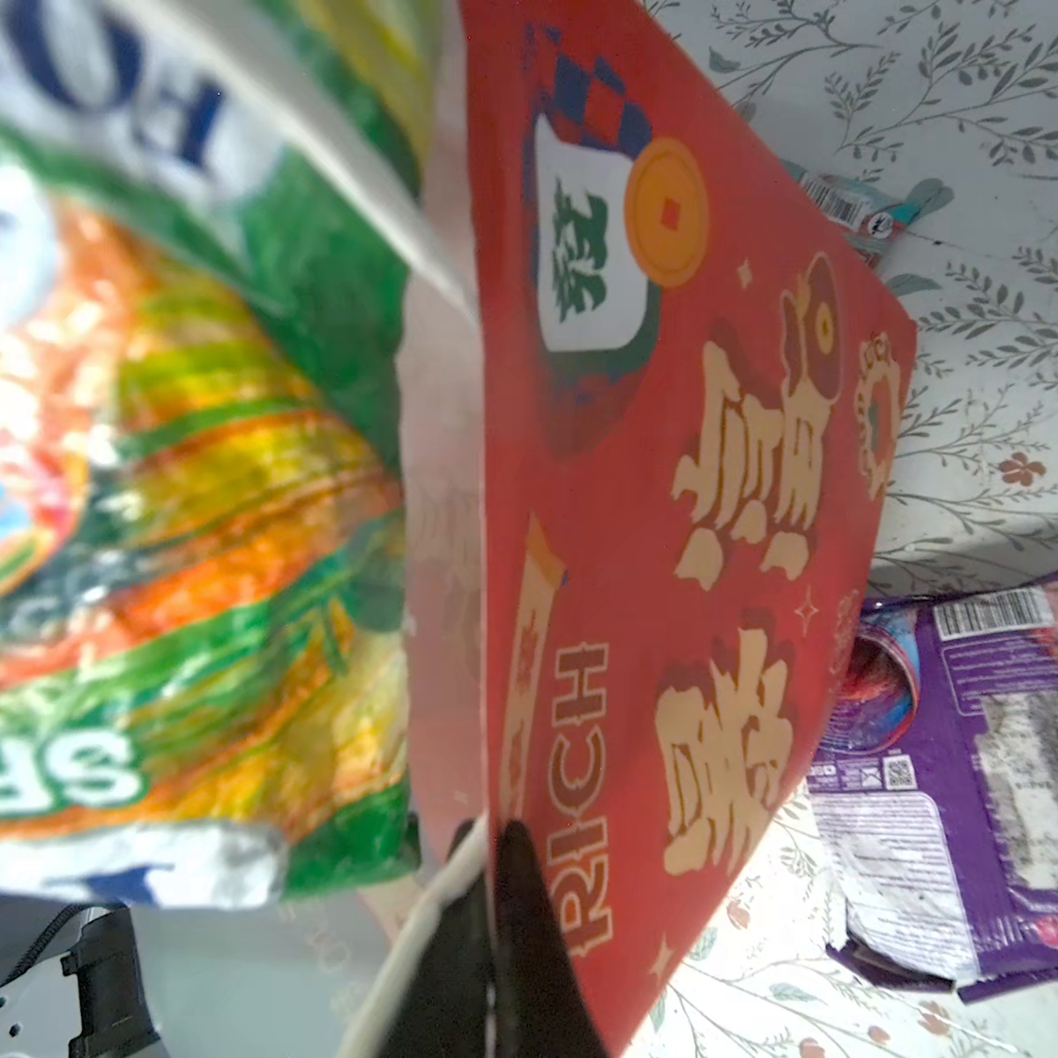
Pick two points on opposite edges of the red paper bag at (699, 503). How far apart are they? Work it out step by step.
Real span ≈ 17.0 cm
Endpoints: (686, 58), (711, 913)
Apparent span = √((711 − 686)² + (913 − 58)²) = 855 px
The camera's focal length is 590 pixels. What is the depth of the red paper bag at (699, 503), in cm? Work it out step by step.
Depth = focal length × real span / apparent span = 590 × 17.0 / 855 = 11.7 cm
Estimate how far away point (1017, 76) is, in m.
0.280
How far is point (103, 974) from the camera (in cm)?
42.7
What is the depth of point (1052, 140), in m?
0.270
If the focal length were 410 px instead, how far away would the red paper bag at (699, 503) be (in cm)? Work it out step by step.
Depth = focal length × real span / apparent span = 410 × 17.0 / 855 = 8.2 cm
